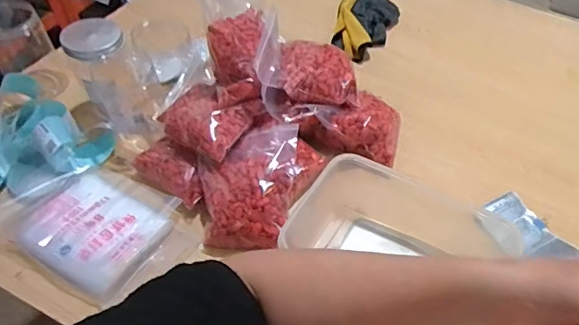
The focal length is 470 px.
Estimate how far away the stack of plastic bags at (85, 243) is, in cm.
73.5
